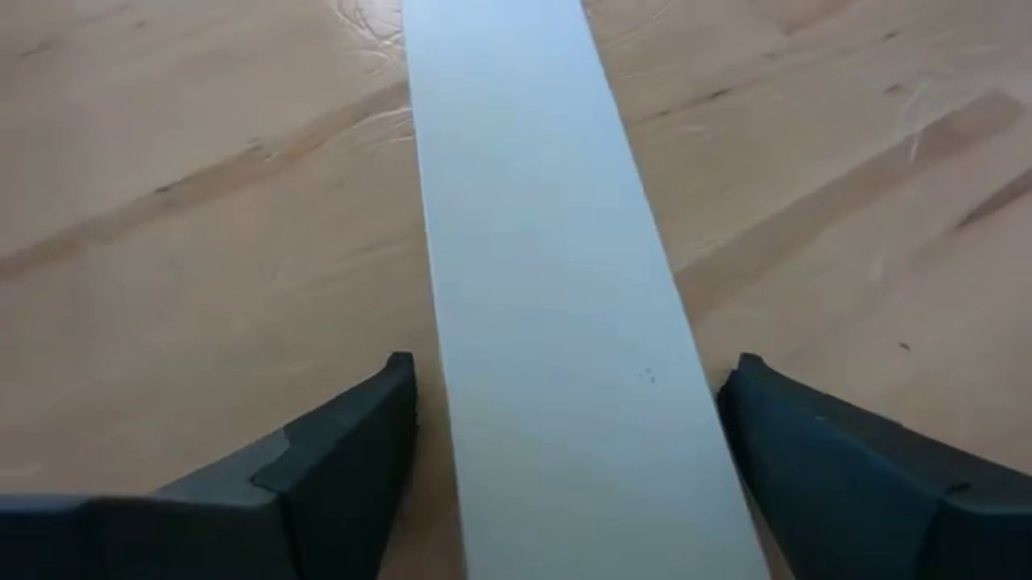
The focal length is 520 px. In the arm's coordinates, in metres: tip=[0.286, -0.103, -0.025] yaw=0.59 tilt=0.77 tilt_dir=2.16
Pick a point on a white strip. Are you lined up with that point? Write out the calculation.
White strip: pixel (549, 290)
Where the gripper would land if it went straight down: (567, 384)
Error right in the picture ≈ -0.005 m
Error up in the picture ≈ 0.016 m
Picture right, in the arm's axes = (cos(yaw), sin(yaw)) = (cos(0.59), sin(0.59)) = (0.831, 0.556)
Picture up, in the arm's axes = (-sin(yaw), cos(yaw)) = (-0.556, 0.831)
Move = error right × picture right + error up × picture up = -0.005 × (0.831, 0.556) + 0.016 × (-0.556, 0.831) = (-0.013, 0.011) m
Target = tip + move = (0.286, -0.103) + (-0.013, 0.011) = (0.273, -0.092) m
Length of the move = √((-0.013)² + 0.011²) = 0.017 m
Lined up (within 0.02 m)? 0.017 < 0.02, so yes
